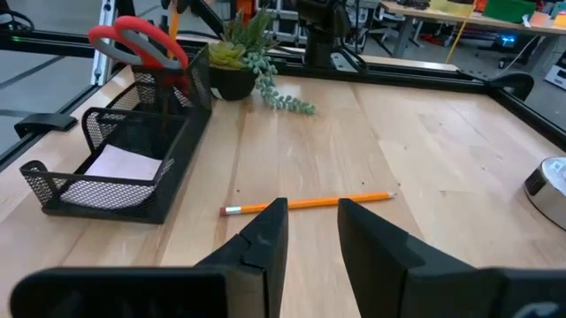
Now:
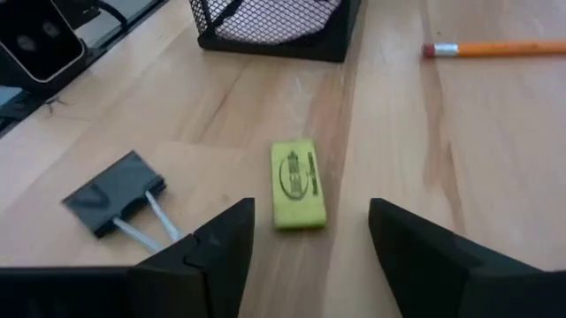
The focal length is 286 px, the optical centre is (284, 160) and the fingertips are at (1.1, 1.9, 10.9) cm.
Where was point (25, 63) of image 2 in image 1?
out of view
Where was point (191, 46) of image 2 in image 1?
[36, 213]
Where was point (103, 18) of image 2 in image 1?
out of view
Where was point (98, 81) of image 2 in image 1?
out of view
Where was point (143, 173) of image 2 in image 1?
out of view
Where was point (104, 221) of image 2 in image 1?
out of view
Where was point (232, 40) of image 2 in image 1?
[74, 206]
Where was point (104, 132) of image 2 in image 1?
out of view
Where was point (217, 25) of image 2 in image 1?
[61, 193]
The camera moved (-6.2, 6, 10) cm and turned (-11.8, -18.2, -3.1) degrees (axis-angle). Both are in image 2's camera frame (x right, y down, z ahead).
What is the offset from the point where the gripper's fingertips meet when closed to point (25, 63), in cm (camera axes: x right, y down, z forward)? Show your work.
Match in image 1: out of view, so can't triangulate
Estimated depth ≈ 16.3 cm
Right of the camera ≈ -15.0 cm
Down from the camera ≈ -5.6 cm
Offset = (right, down, depth) − fingertips = (-15.0, -5.6, 16.3) − (1.1, 1.9, 10.9) = (-16.1, -7.5, 5.4) cm
Would the fingertips close on that exact spot? no
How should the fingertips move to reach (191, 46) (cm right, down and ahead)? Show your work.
Match in image 1: (36, 213)
Lens distortion: small
With the camera's turn undone = (36, 213) rotated by (11.8, 18.2, 3.1) degrees = (165, 140)
Disparity in y = 140 − 46 = 94 px
Pixels from centre = 140 − 160 = -20 px
Depth = (focal length × move down − pixels from centre × move ahead) / disparity = (286 × 6 − (-20) × 10) / 94 = (1716 − (-200)) / 94 = 1916 / 94 = 20.4 cm
Right of the camera = (x − centre x) × depth / focal length = (191 − 284) × 20.4 / 286 = -6.6 cm
Down from the camera = (y − centre y) × depth / focal length = (46 − 160) × 20.4 / 286 = -8.1 cm
Offset = (right, down, depth) − fingertips = (-6.6, -8.1, 20.4) − (1.1, 1.9, 10.9) = (-7.7, -10.0, 9.5) cm
Would the fingertips close on that exact spot? no
